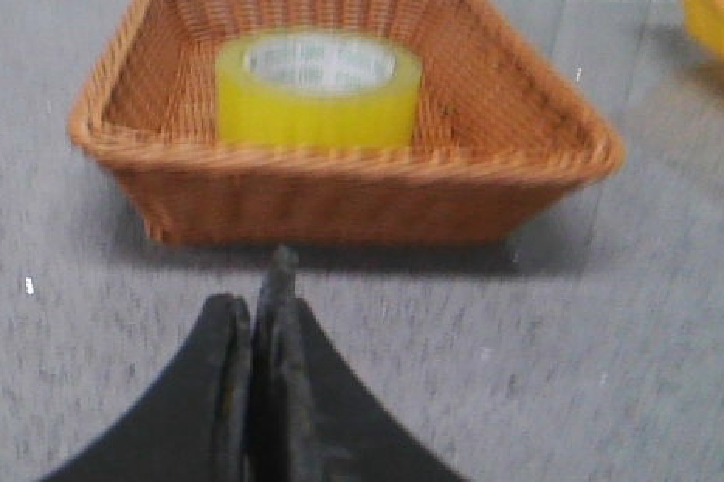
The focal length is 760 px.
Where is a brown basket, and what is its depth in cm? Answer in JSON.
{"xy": [507, 138], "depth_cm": 41.1}
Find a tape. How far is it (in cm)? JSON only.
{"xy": [332, 76], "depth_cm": 44.3}
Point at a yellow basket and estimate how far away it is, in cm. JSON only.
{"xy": [707, 19], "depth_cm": 57.4}
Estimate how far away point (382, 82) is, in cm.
41.8
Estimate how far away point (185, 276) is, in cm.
33.9
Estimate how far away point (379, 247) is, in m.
0.365
